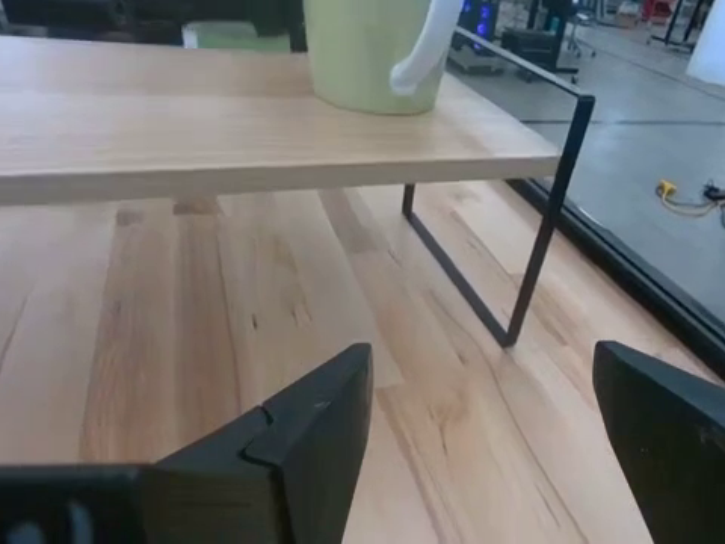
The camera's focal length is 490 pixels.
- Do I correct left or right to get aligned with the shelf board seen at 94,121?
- Left.
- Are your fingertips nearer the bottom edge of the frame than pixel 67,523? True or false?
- False.
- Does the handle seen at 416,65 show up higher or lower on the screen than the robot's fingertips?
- In the photo, the handle seen at 416,65 appears higher than the robot's fingertips.
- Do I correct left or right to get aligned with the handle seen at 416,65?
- Left.
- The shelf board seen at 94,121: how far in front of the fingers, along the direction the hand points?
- That'd be 12.6 cm.
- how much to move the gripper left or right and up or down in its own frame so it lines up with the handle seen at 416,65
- It's 2.1 cm to the left and 6.8 cm up.
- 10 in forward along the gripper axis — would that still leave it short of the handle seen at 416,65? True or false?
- False.
